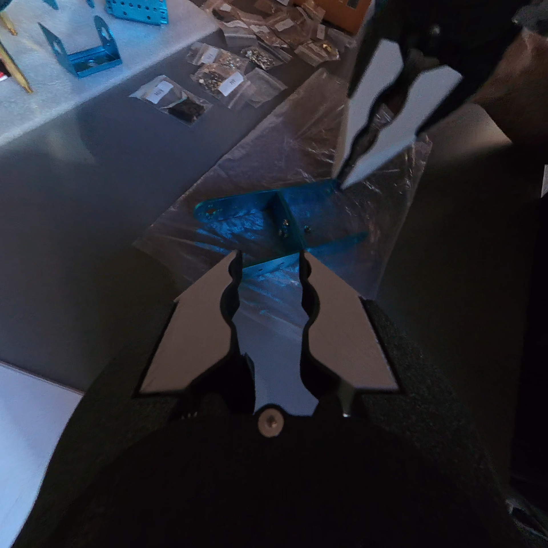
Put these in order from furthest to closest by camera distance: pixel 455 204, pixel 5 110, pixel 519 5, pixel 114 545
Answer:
pixel 455 204 > pixel 5 110 > pixel 519 5 > pixel 114 545

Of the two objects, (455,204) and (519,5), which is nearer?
(519,5)

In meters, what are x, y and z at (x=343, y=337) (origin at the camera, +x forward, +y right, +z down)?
(0.077, 0.023, 0.021)

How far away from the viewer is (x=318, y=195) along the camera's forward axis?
212mm

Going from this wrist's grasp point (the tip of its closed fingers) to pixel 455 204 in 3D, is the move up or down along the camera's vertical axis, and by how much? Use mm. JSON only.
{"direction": "up", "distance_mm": 64}

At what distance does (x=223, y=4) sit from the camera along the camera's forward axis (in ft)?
0.950

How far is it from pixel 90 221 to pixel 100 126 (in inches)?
3.53

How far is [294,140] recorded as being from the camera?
23.7cm

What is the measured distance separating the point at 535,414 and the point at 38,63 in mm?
498

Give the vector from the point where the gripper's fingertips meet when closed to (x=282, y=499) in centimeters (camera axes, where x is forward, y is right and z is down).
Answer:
(-11.2, 0.1, 5.5)

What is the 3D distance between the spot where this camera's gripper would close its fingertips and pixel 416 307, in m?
0.139

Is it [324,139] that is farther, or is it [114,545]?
[324,139]

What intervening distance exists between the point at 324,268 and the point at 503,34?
193 mm

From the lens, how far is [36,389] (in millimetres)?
122

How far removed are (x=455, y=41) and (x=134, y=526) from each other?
266 mm

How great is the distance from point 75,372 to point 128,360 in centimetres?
9.4

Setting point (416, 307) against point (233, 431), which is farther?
point (416, 307)

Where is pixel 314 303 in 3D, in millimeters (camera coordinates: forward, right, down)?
(96, 17, 12)

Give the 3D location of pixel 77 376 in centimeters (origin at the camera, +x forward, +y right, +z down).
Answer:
(12.8, -10.9, 5.7)

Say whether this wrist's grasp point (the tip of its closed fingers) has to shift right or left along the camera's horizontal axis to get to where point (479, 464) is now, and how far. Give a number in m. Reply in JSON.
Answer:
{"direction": "right", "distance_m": 0.044}

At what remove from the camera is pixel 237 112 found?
232mm

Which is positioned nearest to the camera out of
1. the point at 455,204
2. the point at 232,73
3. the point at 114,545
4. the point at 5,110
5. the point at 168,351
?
the point at 114,545

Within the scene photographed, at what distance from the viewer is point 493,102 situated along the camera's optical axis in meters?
0.276

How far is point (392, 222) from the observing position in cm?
22.8

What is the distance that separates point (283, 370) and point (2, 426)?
14.7cm

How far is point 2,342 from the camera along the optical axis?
12.6cm

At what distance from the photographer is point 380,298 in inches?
7.63
